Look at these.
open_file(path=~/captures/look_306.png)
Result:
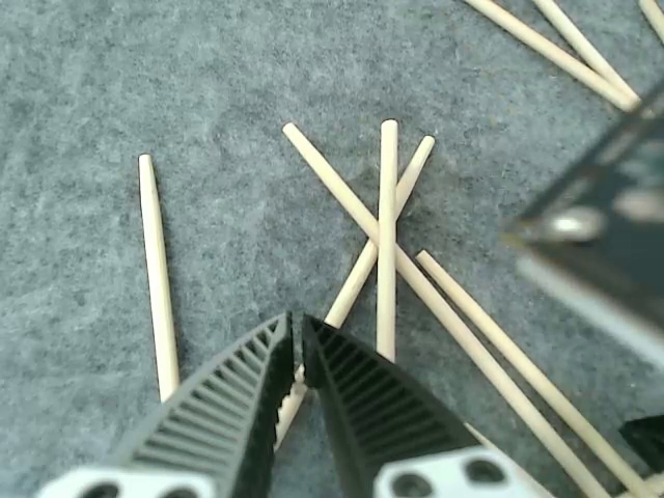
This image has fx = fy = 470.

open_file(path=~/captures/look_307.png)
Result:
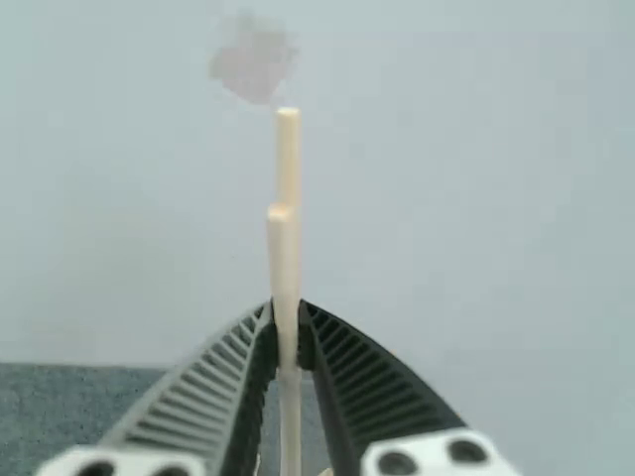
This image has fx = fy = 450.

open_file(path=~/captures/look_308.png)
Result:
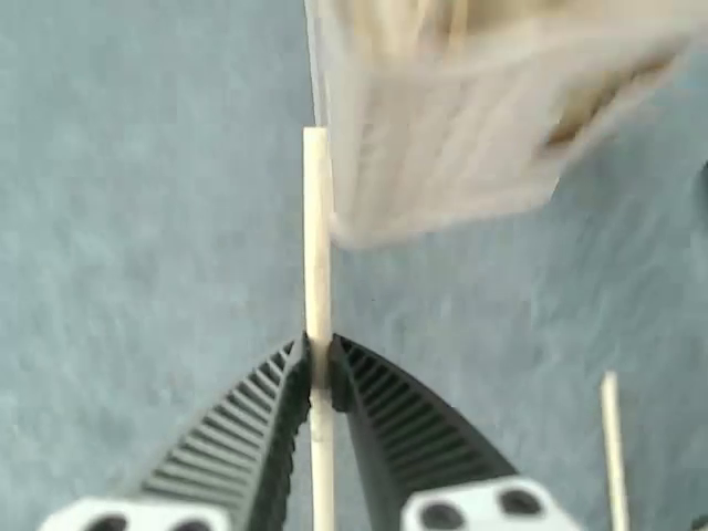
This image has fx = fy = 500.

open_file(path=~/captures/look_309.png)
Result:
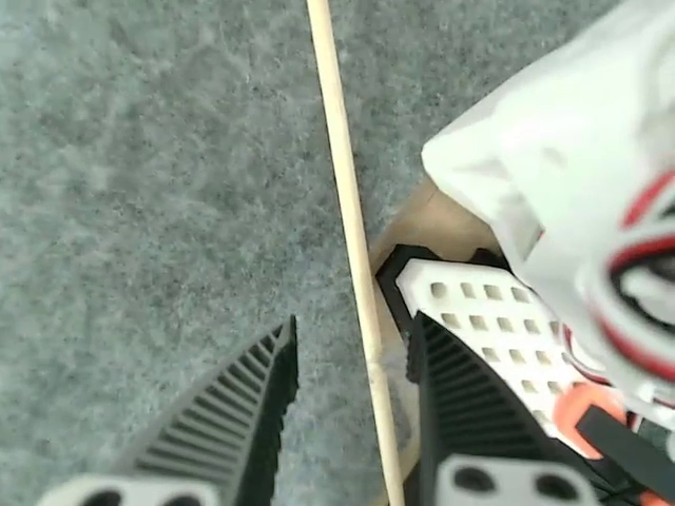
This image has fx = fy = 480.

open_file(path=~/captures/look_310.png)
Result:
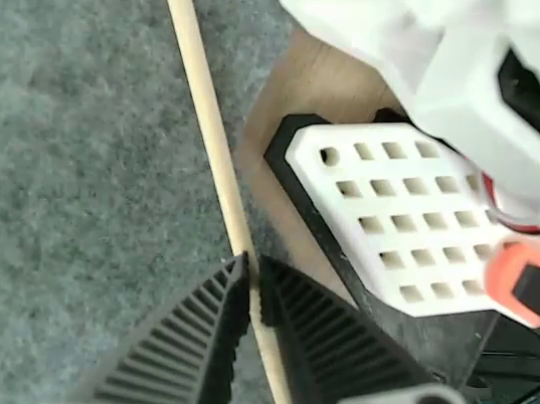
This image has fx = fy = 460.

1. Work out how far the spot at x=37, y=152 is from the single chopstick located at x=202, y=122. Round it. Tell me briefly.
~4 cm
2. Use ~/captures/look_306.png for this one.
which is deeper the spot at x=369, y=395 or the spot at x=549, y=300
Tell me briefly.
The spot at x=549, y=300, by depth.
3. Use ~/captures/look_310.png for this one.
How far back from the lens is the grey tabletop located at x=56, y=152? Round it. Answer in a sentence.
The grey tabletop located at x=56, y=152 sits about 10 cm away.
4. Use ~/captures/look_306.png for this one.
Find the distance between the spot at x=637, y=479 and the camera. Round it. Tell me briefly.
Looks like 16 cm.
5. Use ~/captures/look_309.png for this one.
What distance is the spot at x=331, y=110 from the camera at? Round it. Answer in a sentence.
It's 12 cm away.
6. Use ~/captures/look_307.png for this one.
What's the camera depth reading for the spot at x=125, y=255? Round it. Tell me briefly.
Looks like 42 cm.
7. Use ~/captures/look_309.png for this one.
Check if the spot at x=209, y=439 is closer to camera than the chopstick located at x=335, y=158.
Yes.
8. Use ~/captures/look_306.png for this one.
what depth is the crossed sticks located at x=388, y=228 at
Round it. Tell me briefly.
Somewhere near 16 cm.
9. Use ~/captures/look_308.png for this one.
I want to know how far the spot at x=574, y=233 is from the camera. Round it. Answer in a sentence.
The spot at x=574, y=233 sits about 27 cm away.
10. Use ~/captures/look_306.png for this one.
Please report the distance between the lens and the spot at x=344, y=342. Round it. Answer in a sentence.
I'd say 11 cm.
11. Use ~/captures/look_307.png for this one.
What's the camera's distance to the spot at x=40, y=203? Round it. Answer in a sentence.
I'd say 37 cm.
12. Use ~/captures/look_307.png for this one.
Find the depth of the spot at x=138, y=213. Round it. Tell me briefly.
Roughly 39 cm.
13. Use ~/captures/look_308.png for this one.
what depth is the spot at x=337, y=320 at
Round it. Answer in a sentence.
The depth is 25 cm.
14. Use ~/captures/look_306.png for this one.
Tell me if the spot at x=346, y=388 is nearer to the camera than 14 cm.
Yes.
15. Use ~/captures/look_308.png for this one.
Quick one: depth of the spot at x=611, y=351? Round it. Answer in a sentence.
Its depth is about 26 cm.
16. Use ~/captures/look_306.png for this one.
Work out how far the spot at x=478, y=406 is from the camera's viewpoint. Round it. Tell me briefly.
Approximately 16 cm.
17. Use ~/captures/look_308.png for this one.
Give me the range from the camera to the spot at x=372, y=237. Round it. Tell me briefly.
Approximately 26 cm.
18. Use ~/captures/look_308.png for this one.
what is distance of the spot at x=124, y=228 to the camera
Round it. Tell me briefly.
Looks like 24 cm.
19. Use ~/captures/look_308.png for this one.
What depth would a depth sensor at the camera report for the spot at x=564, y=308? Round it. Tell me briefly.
Roughly 26 cm.
